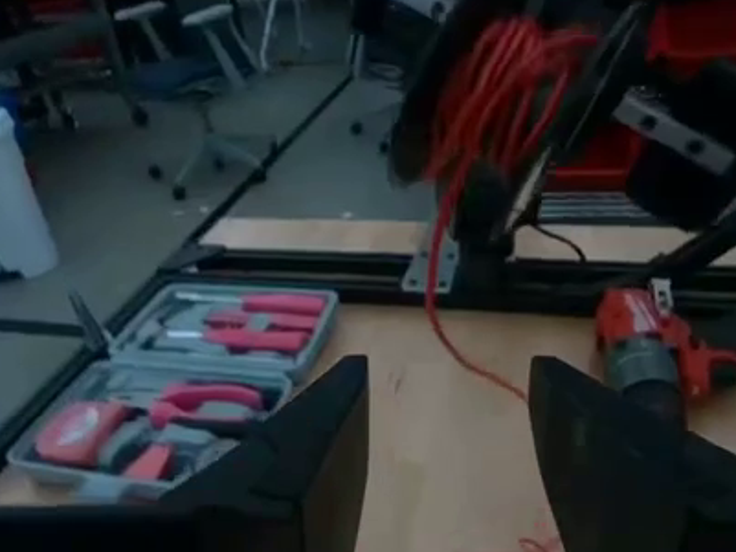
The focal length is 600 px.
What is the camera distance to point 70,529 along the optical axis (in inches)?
1.42

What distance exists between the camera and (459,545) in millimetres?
384

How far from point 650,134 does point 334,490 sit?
8.24 inches

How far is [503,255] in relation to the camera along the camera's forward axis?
58.0cm

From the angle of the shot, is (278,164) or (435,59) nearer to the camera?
(435,59)

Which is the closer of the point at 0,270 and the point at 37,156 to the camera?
the point at 0,270

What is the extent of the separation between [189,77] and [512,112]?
113.70 inches

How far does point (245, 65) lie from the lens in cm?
282.4

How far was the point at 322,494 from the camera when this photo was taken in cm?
6.7

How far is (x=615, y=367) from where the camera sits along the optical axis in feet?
1.478

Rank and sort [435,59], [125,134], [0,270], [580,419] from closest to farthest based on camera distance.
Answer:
[580,419], [435,59], [0,270], [125,134]

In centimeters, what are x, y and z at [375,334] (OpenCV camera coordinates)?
(0.8, 5.8, 58.5)

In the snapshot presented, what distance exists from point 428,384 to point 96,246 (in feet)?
7.965

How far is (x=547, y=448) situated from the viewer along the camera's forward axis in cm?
9.3

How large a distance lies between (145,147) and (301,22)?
6.296ft

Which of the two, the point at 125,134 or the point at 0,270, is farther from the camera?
the point at 125,134

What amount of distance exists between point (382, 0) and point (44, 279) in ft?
8.259

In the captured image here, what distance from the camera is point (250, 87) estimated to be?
4.303 metres

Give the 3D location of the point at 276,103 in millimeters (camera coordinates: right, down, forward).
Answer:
(-591, -1120, 3902)

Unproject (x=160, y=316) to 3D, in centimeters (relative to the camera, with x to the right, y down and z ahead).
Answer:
(-21.3, 4.2, 62.4)

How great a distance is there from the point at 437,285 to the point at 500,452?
8.21 inches

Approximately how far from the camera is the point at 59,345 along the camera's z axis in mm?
2014

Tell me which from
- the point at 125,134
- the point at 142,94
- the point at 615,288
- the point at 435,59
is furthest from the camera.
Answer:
the point at 125,134
